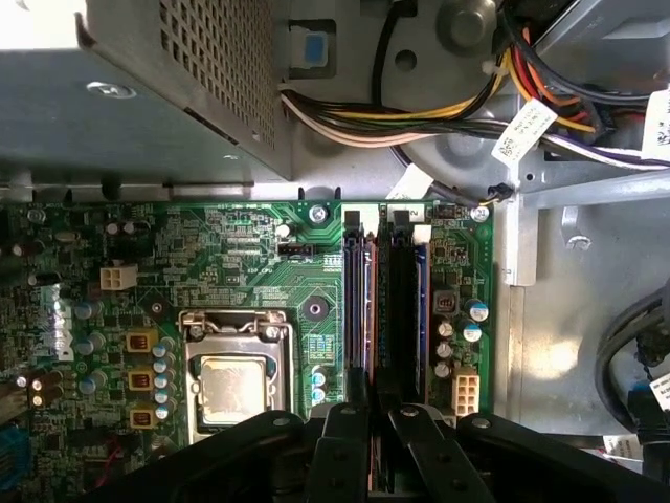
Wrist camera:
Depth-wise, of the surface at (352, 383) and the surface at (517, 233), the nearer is the surface at (352, 383).
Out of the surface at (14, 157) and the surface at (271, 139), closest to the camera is the surface at (14, 157).
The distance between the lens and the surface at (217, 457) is 0.09 m.
